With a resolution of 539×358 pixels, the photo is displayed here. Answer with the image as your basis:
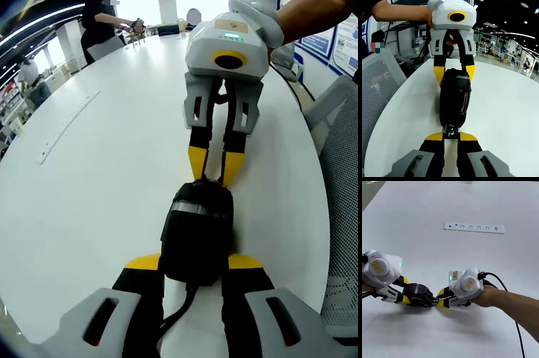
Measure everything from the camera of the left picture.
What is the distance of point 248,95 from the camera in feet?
0.47

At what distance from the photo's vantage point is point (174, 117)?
281 millimetres

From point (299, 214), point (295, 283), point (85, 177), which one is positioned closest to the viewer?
point (295, 283)

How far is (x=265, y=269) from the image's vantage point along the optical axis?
0.455 ft

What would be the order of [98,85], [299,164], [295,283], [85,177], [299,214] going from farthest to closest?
[98,85]
[85,177]
[299,164]
[299,214]
[295,283]

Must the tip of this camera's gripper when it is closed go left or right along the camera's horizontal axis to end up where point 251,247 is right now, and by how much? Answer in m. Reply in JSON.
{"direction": "right", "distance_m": 0.064}

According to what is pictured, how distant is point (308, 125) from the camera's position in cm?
25.7

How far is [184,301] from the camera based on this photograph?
0.13 meters

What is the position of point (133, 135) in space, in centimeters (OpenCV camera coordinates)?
(-8.2, -7.6, 26.9)

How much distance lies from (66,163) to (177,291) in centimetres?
30.4

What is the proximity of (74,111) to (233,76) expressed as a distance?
0.48 m

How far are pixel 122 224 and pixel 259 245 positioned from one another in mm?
170

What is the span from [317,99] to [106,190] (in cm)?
45.5

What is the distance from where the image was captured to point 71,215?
8.02 inches

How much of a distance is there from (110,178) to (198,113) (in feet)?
0.52

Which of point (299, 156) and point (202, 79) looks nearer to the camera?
point (202, 79)

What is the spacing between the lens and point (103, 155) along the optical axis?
256 millimetres

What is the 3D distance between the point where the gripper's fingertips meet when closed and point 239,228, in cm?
7.6

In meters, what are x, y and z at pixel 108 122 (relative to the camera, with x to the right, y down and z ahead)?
(-0.159, -0.125, 0.309)

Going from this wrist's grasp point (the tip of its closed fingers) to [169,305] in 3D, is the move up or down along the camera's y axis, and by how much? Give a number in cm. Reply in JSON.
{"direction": "down", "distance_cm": 7.5}

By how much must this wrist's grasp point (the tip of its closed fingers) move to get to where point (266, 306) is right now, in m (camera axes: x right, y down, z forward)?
(0.018, -0.005, -0.069)

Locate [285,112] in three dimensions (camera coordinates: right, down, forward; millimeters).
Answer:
(230, -149, 266)

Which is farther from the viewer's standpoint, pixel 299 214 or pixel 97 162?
pixel 97 162

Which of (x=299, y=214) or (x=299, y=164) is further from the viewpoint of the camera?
(x=299, y=164)

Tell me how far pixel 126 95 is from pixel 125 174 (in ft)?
0.86

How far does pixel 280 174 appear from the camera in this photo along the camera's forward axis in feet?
0.64

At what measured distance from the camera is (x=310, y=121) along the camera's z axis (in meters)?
0.25
